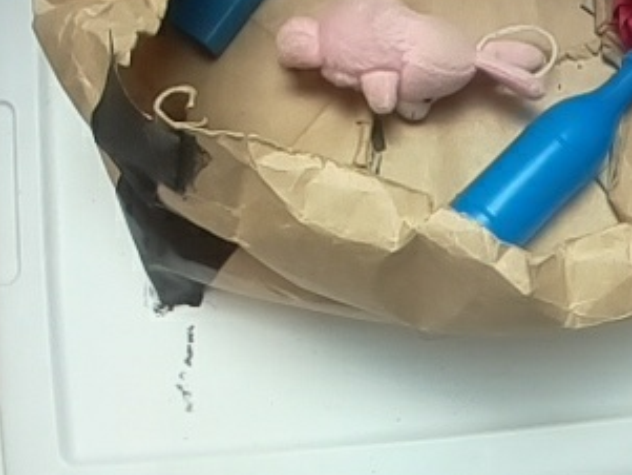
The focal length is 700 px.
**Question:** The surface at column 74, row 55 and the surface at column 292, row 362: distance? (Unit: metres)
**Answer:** 0.147 m

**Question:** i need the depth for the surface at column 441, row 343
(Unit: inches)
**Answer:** 11.4 in

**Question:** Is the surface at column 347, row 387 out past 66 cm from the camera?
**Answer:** no

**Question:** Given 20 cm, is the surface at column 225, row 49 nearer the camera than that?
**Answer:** no

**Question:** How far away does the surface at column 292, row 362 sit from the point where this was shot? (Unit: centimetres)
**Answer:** 30.2 cm

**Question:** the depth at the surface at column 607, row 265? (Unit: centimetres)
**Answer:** 18.2 cm

